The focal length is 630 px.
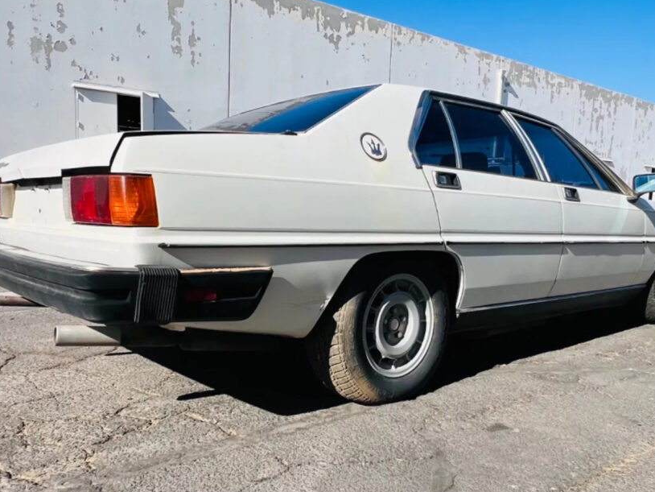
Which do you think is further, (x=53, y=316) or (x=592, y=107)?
(x=592, y=107)

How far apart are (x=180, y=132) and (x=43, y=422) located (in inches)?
55.6

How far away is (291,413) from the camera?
2.96 meters

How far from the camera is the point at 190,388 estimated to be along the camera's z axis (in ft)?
10.7

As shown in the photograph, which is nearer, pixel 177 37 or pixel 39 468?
pixel 39 468

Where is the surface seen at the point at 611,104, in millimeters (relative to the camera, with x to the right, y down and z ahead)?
(11241, -5608, 25014)

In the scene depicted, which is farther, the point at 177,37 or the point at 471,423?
the point at 177,37

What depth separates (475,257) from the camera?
3.32 meters

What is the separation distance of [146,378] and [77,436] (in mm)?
768

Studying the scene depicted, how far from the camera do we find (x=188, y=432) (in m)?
2.69

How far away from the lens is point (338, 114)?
296cm

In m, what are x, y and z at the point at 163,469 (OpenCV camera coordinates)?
(-0.61, 0.83, 2.35)

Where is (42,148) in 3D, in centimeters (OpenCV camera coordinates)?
(-132, -45, 300)

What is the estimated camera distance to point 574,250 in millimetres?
4013

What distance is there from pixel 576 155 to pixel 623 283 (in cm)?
106

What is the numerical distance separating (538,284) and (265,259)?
1.97 meters

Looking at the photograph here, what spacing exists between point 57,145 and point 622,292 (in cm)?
398

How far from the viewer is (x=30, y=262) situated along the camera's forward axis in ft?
8.54

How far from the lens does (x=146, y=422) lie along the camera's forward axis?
2.79 metres

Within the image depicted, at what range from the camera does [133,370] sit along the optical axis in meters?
3.53

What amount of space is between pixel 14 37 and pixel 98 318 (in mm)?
11254

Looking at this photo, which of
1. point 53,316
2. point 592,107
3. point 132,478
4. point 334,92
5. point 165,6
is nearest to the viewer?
point 132,478

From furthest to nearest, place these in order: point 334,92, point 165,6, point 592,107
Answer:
point 592,107 > point 165,6 > point 334,92
